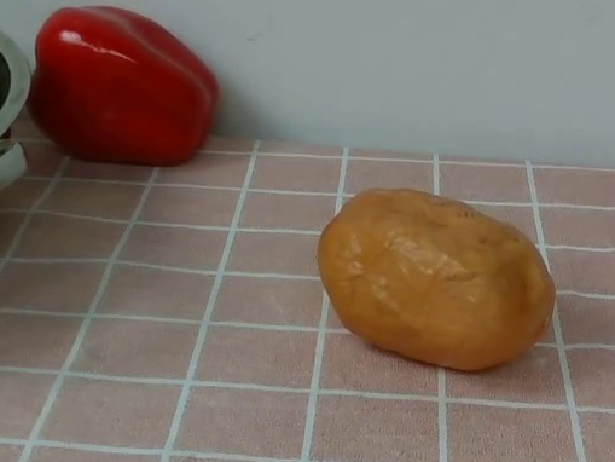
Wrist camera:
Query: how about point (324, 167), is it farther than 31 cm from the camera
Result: yes
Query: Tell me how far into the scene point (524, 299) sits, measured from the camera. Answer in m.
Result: ~0.363 m
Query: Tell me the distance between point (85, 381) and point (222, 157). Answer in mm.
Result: ~180 mm
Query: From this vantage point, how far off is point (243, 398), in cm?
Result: ~37.1 cm
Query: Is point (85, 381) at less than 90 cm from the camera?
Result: yes
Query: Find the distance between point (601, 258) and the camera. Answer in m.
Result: ~0.454 m
